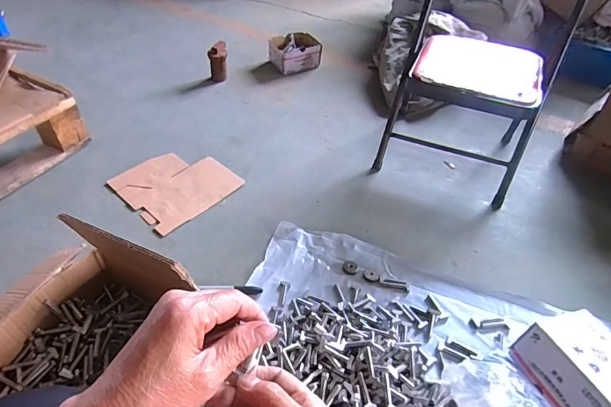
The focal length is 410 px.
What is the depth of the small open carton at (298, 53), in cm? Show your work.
Opposite edges: (268, 53), (322, 53)
Real span ≈ 20.1 cm
Apparent span = 322 − 268 = 54 px
Depth = focal length × real span ÷ apparent span = 410 × 20.1 ÷ 54 = 152.6 cm
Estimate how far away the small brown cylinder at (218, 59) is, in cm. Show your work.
Opposite edges: (215, 42), (221, 82)
Real span ≈ 13.9 cm
Apparent span = √((221 − 215)² + (82 − 42)²) = 40 px
Depth = focal length × real span ÷ apparent span = 410 × 13.9 ÷ 40 = 142.5 cm
